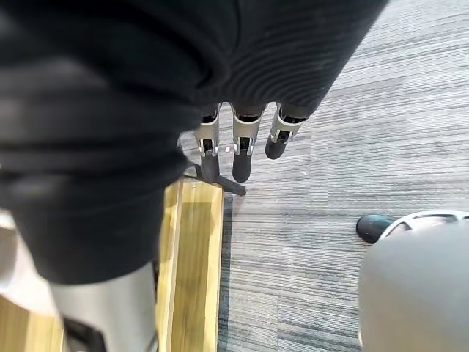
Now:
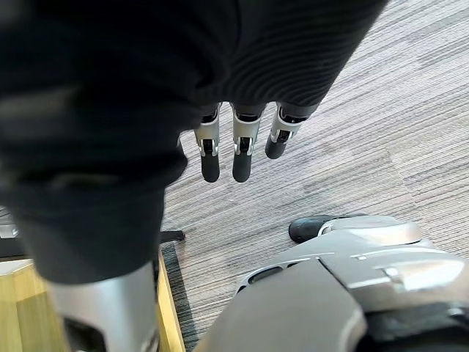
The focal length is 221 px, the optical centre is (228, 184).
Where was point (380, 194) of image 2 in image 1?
out of view
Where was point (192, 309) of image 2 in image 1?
[231, 260]
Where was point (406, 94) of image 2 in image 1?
out of view
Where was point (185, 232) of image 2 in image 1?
[247, 190]
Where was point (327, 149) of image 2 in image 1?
[439, 150]
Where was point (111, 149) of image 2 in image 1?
on the gripper
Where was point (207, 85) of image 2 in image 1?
on the gripper
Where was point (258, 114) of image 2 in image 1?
on the gripper
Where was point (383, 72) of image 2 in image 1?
out of view
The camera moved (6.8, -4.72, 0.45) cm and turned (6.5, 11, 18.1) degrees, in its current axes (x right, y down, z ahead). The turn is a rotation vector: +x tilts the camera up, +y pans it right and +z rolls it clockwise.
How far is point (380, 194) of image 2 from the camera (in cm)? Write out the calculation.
In image 1: out of view, so can't triangulate
Depth ≈ 47.7 cm
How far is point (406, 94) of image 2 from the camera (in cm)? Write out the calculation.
In image 1: out of view, so can't triangulate
Depth ≈ 48.1 cm
